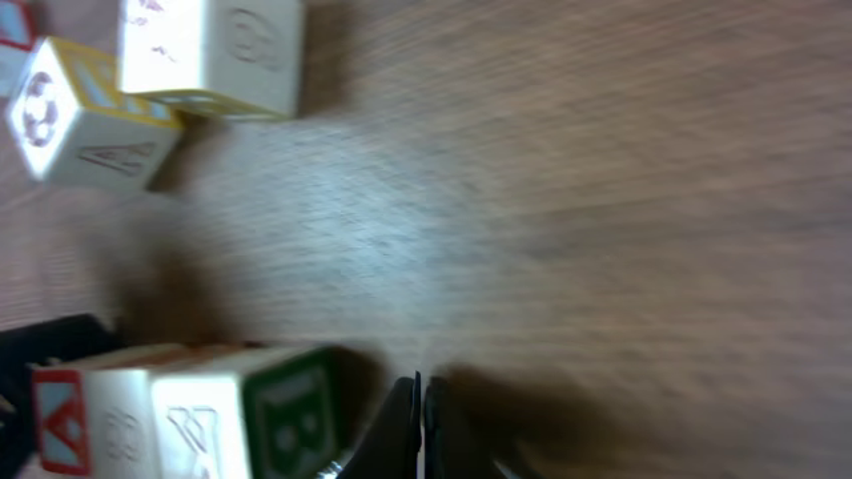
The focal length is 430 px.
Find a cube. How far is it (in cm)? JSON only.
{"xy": [96, 135], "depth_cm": 11.9}
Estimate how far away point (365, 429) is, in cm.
10.6
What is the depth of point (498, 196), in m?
0.09
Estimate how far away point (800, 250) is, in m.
0.07
